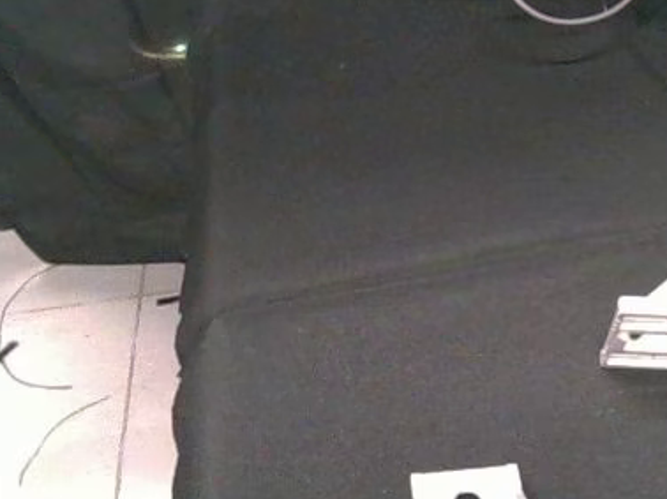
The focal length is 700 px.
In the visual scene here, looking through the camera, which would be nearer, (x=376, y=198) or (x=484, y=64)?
(x=376, y=198)

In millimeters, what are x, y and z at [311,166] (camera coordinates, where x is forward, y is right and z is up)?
(340, -10, 39)

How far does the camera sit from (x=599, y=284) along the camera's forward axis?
0.893 ft

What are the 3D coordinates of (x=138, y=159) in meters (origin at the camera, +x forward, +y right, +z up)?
(1.127, -0.298, 0.137)

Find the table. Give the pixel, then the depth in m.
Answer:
(376,237), 0.303 m

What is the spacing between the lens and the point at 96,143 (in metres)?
1.098

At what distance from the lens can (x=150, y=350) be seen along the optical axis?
1.209 m

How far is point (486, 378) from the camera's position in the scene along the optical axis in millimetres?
249

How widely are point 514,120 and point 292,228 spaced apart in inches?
4.99

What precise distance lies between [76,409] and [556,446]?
1068 mm

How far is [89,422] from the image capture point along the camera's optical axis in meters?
1.136

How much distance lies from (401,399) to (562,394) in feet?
0.191

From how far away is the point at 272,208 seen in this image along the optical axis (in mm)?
323

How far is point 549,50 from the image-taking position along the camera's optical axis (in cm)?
38.6

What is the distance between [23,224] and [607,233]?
1.108 meters

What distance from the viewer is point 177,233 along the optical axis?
4.117ft

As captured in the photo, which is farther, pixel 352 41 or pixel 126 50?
pixel 126 50

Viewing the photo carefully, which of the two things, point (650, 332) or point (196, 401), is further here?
point (196, 401)
